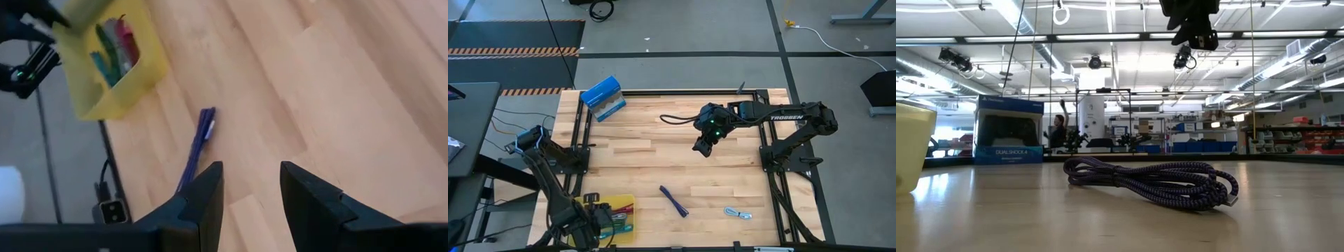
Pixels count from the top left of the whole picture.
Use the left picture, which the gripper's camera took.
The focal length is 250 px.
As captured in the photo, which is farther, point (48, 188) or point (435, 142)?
point (48, 188)

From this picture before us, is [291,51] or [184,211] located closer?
[184,211]

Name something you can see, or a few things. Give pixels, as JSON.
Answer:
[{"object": "purple cable", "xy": [198, 145]}]

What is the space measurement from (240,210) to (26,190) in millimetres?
2744

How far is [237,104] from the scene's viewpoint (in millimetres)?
366

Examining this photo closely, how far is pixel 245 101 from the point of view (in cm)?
35.9

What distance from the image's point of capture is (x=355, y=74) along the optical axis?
0.290 meters

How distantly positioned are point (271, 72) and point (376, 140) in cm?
15.5

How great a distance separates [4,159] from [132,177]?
3027mm

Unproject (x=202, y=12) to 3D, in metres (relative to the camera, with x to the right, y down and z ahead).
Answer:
(-0.036, -0.189, 0.417)

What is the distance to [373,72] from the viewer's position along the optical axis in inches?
11.05

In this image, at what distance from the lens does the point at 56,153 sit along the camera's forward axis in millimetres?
2136

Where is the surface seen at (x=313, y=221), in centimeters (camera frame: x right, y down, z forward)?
(2.7, 2.8, 7.3)

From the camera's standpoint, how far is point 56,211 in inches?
80.36

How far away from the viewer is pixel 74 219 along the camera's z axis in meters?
1.908

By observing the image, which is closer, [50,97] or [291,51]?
[291,51]

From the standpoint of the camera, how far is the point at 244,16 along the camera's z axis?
0.374 metres

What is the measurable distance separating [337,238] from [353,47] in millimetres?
292
